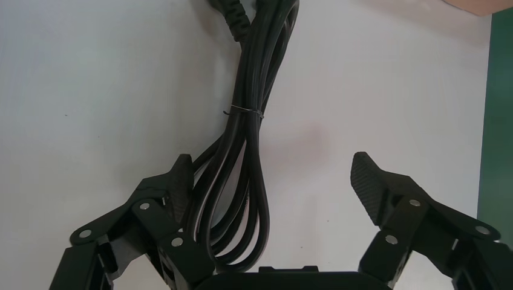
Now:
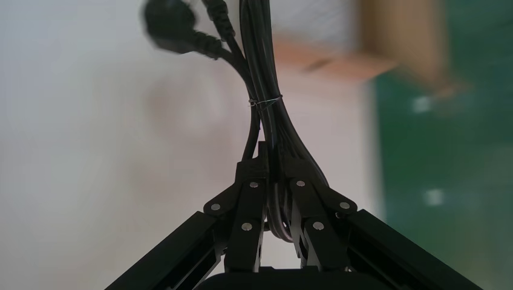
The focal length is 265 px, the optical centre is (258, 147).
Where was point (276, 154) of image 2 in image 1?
moved
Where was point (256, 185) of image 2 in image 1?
on the gripper
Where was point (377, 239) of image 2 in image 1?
on the gripper
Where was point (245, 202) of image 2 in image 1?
on the gripper
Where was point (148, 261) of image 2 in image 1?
on the gripper
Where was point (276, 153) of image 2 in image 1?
moved
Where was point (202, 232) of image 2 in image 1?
on the gripper
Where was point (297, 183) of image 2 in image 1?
on the gripper
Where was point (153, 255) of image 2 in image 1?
on the gripper
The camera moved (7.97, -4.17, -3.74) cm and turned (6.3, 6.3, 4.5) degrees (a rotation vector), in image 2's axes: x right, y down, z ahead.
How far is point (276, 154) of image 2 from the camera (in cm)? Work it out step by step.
In image 1: it moved, so can't triangulate
Depth ~ 14.0 cm
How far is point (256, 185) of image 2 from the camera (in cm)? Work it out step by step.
In image 1: it moves with the camera, so can't triangulate
Depth ~ 11.4 cm
